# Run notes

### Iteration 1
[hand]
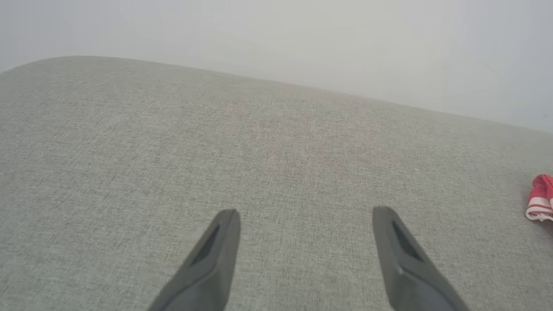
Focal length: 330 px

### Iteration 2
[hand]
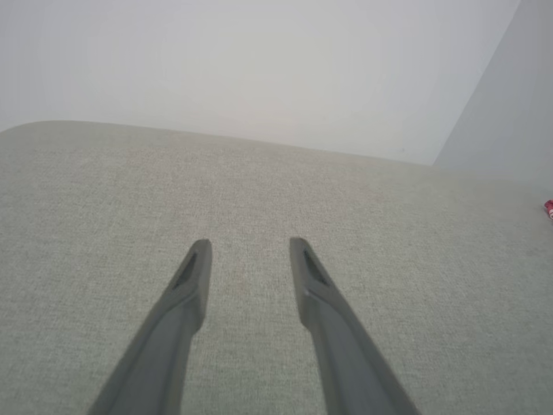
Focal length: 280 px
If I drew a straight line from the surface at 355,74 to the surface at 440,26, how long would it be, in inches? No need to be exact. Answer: 7
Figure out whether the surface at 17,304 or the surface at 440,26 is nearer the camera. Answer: surface at 17,304
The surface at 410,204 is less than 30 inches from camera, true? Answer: Yes.
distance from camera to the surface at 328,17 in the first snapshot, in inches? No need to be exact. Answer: 22
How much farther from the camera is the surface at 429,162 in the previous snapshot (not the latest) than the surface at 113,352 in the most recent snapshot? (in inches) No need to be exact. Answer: 4
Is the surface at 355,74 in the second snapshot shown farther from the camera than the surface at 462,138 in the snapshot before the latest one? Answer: Yes.
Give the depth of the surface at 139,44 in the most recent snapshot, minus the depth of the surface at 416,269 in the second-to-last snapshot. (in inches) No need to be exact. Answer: 19
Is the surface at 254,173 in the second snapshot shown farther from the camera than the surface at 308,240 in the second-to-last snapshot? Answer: Yes.
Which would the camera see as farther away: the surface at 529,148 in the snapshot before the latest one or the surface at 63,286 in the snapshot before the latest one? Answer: surface at 529,148 in the snapshot before the latest one
